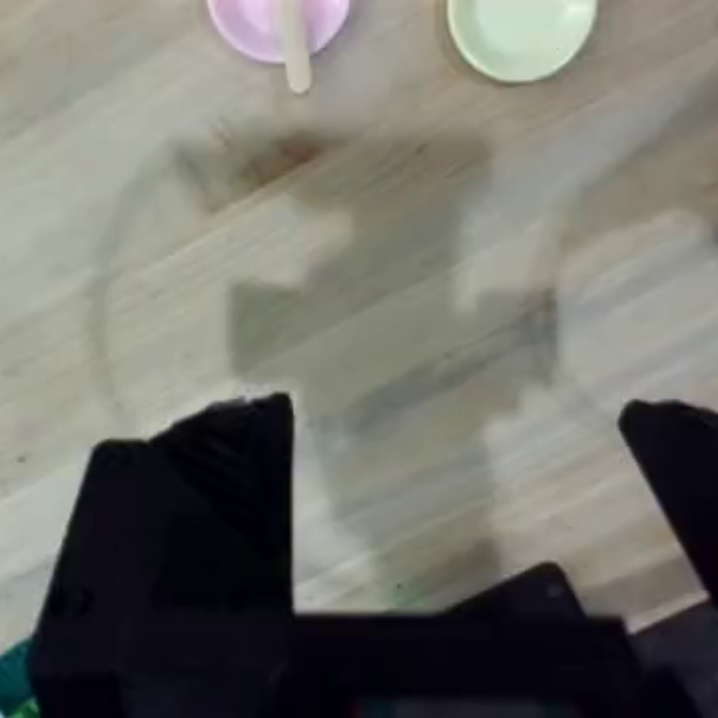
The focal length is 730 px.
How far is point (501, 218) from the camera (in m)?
0.421
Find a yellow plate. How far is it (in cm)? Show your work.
Position in the image: (521, 38)
Edge pixels: (455, 40), (585, 40)
Apparent size = 585 - 455 = 130 px
Actual size: about 7.0 cm
Distance from the camera = focal length * actual size / apparent size = 730 * 7.0 / 130 = 39.3 cm
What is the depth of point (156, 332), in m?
0.437
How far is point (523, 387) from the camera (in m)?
0.440
